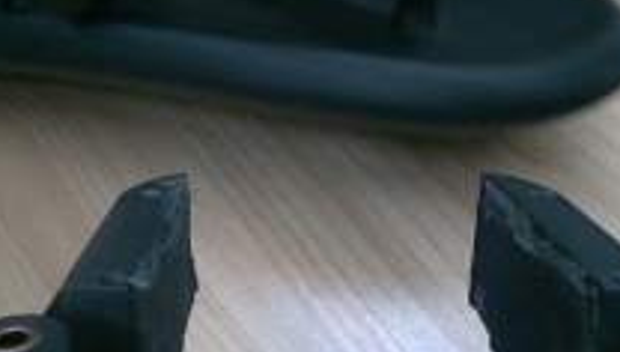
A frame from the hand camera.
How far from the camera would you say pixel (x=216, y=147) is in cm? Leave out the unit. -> 21.3
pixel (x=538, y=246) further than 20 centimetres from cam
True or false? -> False
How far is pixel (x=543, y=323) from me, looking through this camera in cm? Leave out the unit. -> 8.4
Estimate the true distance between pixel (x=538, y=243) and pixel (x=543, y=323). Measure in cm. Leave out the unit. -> 1.0
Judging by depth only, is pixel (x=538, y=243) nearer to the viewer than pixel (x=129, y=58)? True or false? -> True
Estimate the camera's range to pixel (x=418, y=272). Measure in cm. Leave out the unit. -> 17.9
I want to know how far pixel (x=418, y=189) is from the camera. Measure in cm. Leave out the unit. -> 19.6
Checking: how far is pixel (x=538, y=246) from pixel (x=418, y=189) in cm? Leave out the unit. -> 11.0
